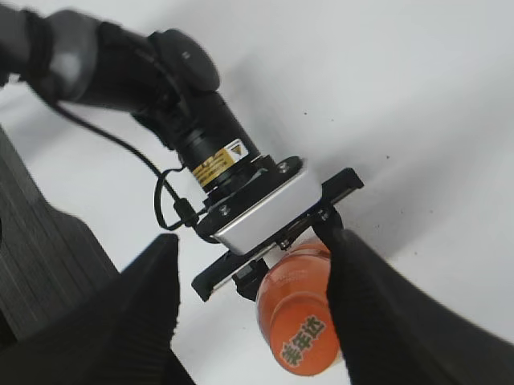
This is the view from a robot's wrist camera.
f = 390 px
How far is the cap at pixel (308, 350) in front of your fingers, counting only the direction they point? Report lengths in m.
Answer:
0.016m
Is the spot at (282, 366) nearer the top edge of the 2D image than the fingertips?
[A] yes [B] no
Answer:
[B]
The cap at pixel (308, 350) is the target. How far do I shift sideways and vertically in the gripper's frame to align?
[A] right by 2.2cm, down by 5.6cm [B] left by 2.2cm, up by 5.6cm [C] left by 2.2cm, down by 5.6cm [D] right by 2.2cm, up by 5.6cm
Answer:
[A]
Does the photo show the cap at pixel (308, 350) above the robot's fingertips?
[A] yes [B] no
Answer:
[B]
